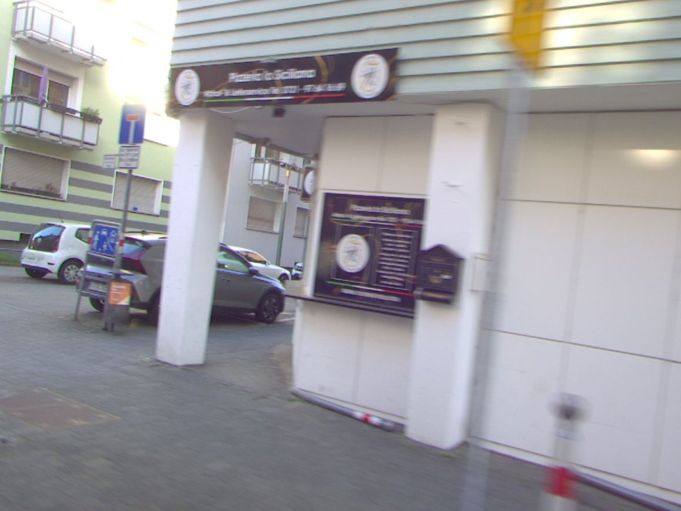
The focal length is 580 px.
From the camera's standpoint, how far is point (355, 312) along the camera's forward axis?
6.01 m

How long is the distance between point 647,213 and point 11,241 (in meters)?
19.6

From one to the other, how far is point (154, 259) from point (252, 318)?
11.0 feet

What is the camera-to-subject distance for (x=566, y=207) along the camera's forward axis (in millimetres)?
4926

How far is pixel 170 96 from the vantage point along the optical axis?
274 inches

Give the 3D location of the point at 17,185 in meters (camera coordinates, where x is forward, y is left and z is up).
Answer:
(19.66, 10.30, 2.17)

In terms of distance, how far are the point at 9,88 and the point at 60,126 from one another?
5.68 ft

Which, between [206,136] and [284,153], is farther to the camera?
[284,153]

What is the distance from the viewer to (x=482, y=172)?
4933 mm

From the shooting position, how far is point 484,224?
5.07 metres

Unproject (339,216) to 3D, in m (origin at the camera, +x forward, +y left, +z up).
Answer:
(6.22, 0.00, 0.40)

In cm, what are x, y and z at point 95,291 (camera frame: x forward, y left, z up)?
(980, 396, -56)

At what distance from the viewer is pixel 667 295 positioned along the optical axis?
440cm

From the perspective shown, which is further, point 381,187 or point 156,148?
point 156,148

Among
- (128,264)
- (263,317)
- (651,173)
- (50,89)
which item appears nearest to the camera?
(651,173)

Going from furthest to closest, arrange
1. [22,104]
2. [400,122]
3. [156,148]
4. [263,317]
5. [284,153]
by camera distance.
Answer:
[156,148] → [22,104] → [263,317] → [284,153] → [400,122]

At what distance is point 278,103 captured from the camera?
597cm

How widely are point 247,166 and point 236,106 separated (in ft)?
60.4

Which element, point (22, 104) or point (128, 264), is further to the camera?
point (22, 104)

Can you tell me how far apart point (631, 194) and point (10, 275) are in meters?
15.7

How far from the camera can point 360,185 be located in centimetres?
610

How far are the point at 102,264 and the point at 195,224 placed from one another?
3.29m

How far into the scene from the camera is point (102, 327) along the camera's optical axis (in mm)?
9202
